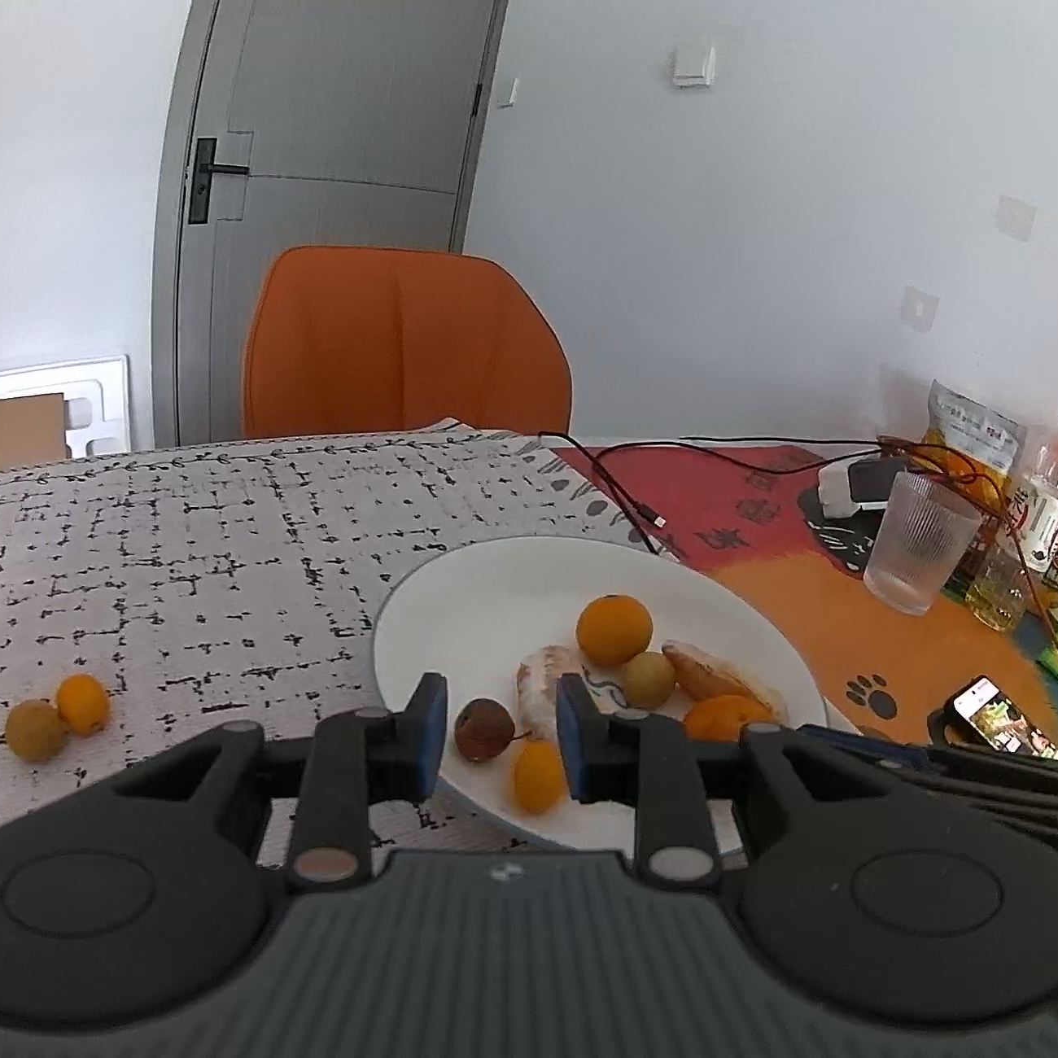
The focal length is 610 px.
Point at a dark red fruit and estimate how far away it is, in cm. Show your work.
Pixel: (483, 728)
Edges: (461, 711), (502, 752)
Size in the image = sqrt((502 - 461)**2 + (752 - 711)**2) = 58 px
Physical size ~ 2.3 cm
Depth = focal length * physical size / size in the image = 610 * 2.3 / 58 = 24.2 cm
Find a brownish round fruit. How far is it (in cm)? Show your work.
Pixel: (646, 677)
Edges: (621, 691), (674, 671)
Size in the image = sqrt((674 - 621)**2 + (691 - 671)**2) = 57 px
Physical size ~ 2.6 cm
Depth = focal length * physical size / size in the image = 610 * 2.6 / 57 = 27.8 cm
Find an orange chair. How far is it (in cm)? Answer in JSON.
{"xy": [405, 343], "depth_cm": 79.1}
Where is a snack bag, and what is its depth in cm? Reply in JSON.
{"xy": [971, 431], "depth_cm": 55.0}
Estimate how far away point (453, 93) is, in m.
1.382
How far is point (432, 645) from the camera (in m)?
0.267
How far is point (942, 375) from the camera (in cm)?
61.7
